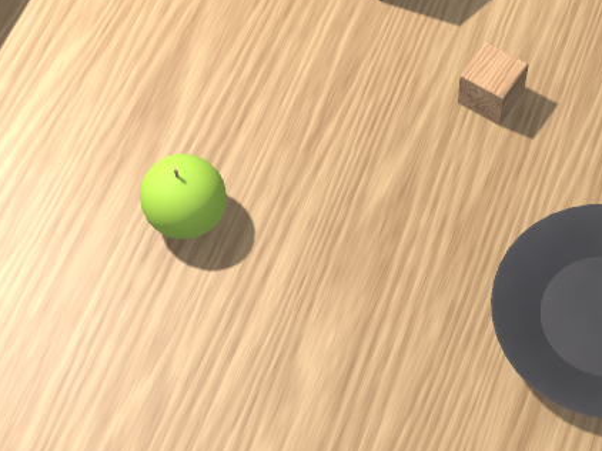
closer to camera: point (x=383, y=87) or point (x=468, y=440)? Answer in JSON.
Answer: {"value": "point (x=468, y=440)"}
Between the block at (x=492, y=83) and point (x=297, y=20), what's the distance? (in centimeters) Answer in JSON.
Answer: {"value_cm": 18.1}
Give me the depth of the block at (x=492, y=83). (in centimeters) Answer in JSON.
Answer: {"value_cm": 96.3}
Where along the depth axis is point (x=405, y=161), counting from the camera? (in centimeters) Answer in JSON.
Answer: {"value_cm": 97.9}
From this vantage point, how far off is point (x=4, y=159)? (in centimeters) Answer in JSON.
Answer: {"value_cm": 100.3}
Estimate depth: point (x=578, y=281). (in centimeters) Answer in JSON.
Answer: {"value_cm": 91.7}
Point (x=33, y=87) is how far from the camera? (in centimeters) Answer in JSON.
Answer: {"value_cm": 103.3}
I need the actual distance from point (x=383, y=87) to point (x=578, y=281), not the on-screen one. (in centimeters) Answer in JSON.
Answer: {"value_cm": 22.4}
